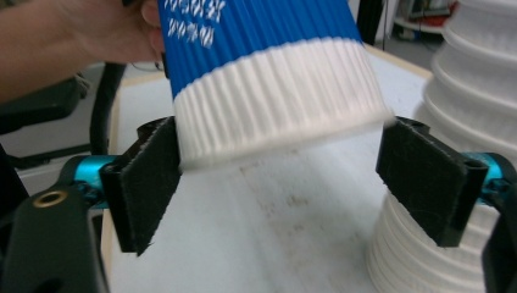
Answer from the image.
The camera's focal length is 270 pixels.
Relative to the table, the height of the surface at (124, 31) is 16.2cm.
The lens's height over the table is 21.0cm.
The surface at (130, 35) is 15.9cm above the table.
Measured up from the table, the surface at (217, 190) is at 0.0cm.
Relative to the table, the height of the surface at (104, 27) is 16.6cm.
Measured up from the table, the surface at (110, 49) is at 14.8cm.
